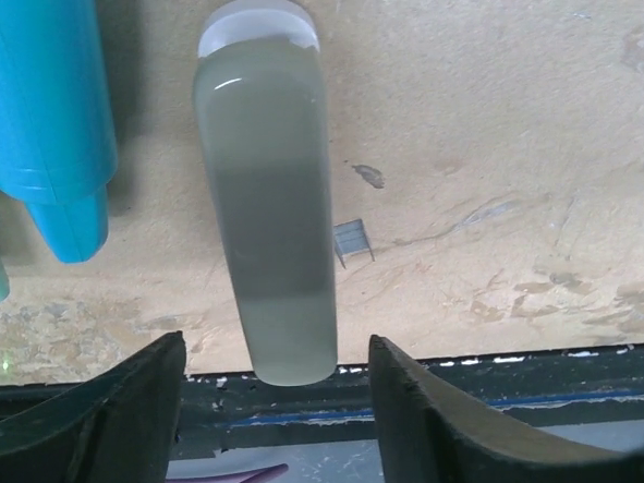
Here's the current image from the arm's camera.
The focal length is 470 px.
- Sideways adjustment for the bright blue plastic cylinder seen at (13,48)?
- Laterally, the bright blue plastic cylinder seen at (13,48) lies away from the gripper tips by 0.046 m left.
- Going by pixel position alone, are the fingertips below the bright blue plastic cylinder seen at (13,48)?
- Yes.
